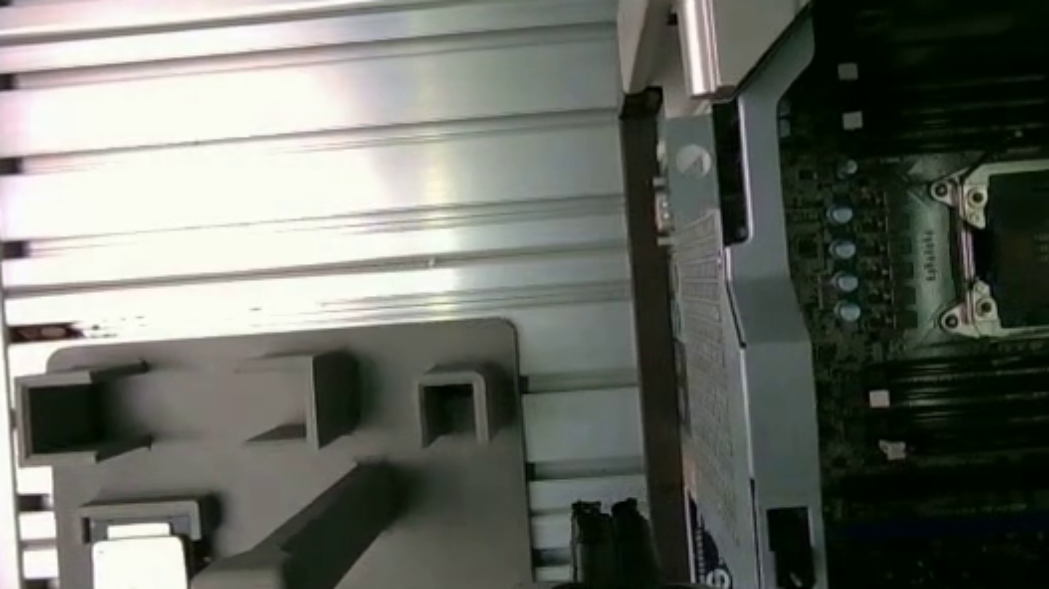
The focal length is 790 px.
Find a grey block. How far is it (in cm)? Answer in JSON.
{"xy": [64, 428], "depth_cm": 34.1}
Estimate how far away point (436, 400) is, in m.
0.333
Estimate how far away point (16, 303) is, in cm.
36.9
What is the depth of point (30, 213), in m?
0.369
